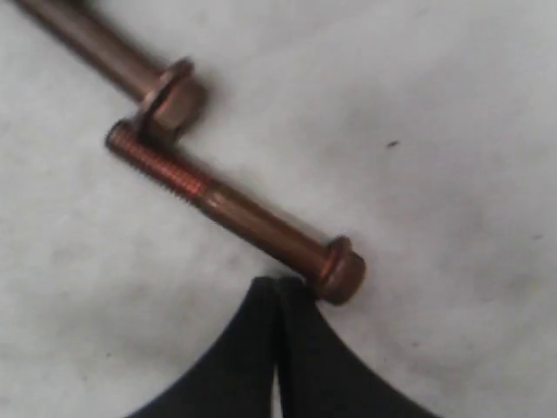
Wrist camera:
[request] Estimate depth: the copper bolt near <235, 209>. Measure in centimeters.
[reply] Depth: 10.6 centimeters.
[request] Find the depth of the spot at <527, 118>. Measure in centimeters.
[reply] The camera is 11.3 centimeters from the spot at <527, 118>.
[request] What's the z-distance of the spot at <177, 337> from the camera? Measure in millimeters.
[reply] It's 130 millimeters away.
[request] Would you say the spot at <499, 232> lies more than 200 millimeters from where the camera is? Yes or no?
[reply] no
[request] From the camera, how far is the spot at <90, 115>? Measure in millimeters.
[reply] Depth: 109 millimeters.
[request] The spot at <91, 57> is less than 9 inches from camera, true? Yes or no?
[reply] yes
